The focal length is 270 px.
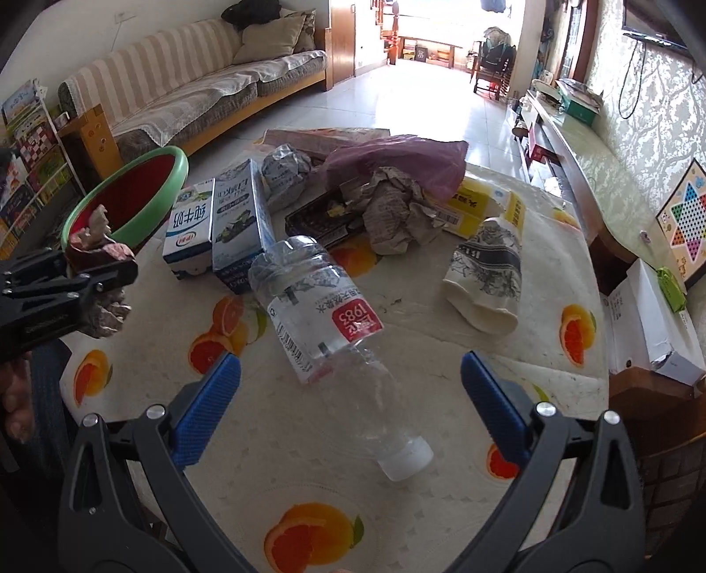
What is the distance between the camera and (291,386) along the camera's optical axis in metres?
0.175

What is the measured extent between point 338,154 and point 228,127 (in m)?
1.286

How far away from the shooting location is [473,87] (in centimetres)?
237.1

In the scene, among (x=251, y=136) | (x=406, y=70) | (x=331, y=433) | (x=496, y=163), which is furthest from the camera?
(x=406, y=70)

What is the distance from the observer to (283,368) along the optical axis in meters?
0.183

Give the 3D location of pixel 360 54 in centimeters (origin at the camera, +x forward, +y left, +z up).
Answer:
(214.2, -9.6, 231.9)

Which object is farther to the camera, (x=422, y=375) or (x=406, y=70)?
(x=406, y=70)

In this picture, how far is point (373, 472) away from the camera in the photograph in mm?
141

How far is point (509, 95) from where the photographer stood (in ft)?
6.741

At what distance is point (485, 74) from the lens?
2.016 m

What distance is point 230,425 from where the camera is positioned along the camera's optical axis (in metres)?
0.155

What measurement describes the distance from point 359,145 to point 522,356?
0.246m

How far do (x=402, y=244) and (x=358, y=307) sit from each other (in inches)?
3.81

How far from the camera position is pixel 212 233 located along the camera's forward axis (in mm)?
214

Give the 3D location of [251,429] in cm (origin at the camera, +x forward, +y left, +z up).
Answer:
(15.5, 6.8, -10.5)

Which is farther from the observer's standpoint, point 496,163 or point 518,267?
point 496,163

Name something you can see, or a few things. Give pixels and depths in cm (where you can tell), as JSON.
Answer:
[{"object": "squashed paper cup", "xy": [486, 273], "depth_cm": 20.5}, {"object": "purple plastic bag", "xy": [397, 163], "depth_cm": 22.5}, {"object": "clear plastic bottle", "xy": [327, 318]}, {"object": "yellow box", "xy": [477, 203], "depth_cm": 23.9}, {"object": "table", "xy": [441, 353], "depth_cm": 19.1}]

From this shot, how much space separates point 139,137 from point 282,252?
105.9 centimetres
